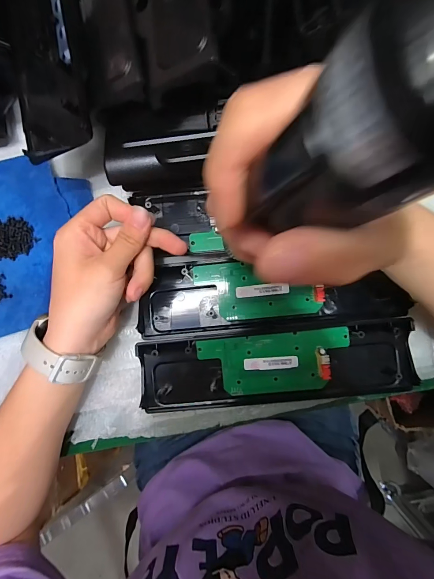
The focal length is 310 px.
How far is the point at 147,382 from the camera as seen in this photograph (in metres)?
0.293

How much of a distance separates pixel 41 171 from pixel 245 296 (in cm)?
23.4

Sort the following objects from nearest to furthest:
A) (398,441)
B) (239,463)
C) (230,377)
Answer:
(230,377)
(239,463)
(398,441)

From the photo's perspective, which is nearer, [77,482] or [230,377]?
[230,377]

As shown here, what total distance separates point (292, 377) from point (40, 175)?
31.0cm

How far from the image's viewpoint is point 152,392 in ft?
0.960

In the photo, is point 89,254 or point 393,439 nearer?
point 89,254

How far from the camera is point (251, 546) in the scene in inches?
10.06

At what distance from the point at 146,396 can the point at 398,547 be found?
0.222 m

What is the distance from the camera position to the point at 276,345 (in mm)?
284

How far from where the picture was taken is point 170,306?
30.1 cm

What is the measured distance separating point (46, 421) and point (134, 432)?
0.084 m

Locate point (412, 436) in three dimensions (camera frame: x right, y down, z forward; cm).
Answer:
(57.7, 43.3, 91.7)

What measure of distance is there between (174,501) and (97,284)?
317mm

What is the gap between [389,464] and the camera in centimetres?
100.3

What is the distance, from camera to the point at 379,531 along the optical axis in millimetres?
237

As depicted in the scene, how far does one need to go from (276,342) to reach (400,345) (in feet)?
0.374

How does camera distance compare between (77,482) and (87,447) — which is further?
(77,482)

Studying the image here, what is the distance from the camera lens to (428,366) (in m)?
0.290

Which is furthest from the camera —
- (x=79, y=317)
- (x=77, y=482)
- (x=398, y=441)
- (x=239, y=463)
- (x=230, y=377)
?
(x=398, y=441)

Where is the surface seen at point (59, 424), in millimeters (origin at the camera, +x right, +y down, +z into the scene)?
(-134, 115, 265)

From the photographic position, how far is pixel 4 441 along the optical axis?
239mm

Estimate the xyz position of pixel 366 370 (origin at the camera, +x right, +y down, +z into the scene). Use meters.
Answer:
(0.140, 0.075, 0.291)
